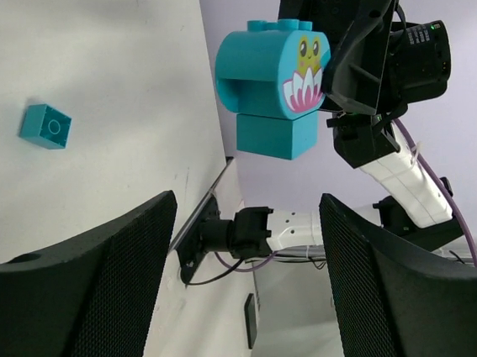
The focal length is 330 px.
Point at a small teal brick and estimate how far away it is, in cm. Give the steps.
Position in the image: (45, 127)
Edges: (40, 145), (52, 108)
Size in the image = √((52 − 40)² + (145 − 108)²) = 39 px
Real size ≈ 3.6 cm
Distance from the camera = focal length × real size / size in the image = 330 × 3.6 / 39 = 30.5 cm
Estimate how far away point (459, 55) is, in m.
0.69
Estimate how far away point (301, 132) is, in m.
0.16
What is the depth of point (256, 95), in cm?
14.7
